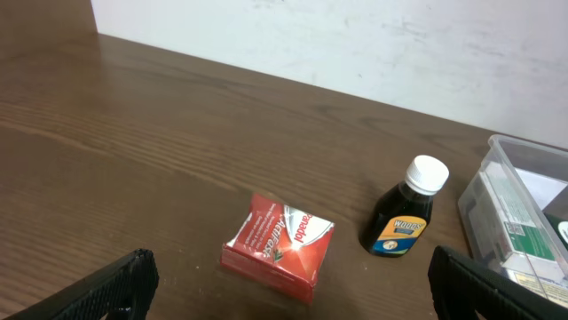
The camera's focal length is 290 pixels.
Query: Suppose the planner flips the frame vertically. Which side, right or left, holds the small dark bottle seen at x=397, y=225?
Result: right
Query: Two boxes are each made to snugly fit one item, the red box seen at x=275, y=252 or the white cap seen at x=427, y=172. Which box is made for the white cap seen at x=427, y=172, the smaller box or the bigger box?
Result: the smaller box
